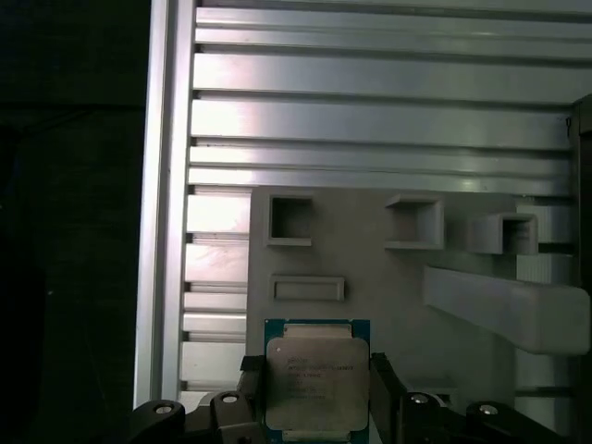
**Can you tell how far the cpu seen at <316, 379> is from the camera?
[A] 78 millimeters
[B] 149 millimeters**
[B] 149 millimeters

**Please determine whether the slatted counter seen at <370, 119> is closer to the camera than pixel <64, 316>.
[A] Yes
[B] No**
[A] Yes

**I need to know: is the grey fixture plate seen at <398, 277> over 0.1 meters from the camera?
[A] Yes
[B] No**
[A] Yes

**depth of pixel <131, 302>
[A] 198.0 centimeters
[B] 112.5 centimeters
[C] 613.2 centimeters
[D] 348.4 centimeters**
[B] 112.5 centimeters

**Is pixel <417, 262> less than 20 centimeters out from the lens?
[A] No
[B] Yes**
[A] No

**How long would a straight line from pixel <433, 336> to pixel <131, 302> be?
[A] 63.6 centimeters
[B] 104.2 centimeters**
[B] 104.2 centimeters

